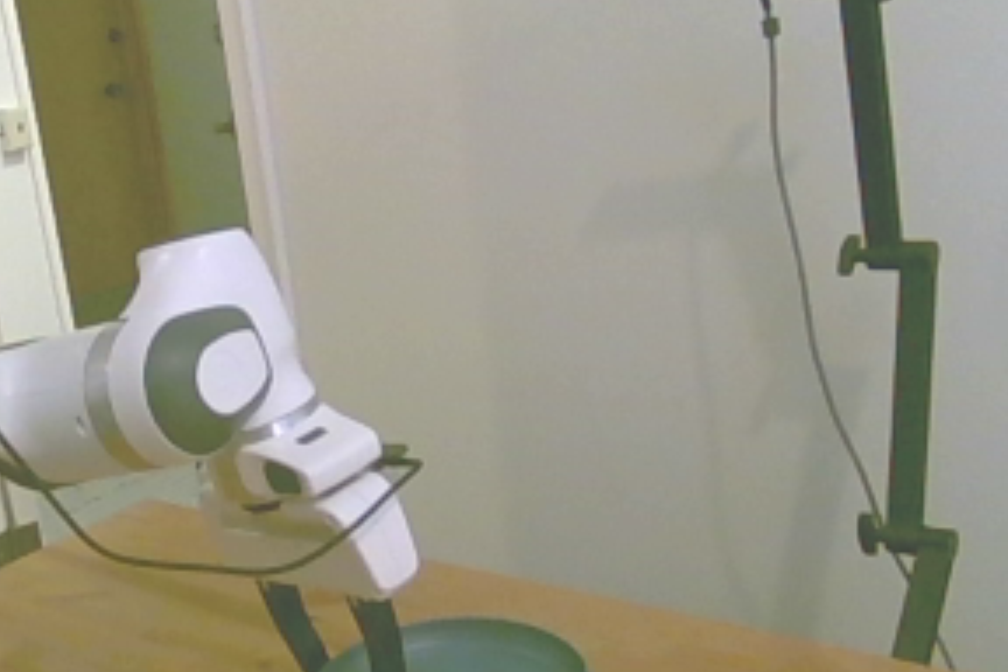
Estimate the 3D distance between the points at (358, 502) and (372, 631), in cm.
10.3
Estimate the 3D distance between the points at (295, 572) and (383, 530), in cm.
9.9
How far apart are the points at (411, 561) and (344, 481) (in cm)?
6.9
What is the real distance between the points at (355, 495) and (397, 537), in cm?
3.9
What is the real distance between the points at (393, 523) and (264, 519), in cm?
11.5
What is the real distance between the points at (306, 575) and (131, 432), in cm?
19.1
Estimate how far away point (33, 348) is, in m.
0.863
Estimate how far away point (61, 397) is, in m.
0.827
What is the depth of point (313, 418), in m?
0.910
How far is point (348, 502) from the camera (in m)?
0.866
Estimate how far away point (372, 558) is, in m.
0.865
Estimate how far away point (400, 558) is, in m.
0.877
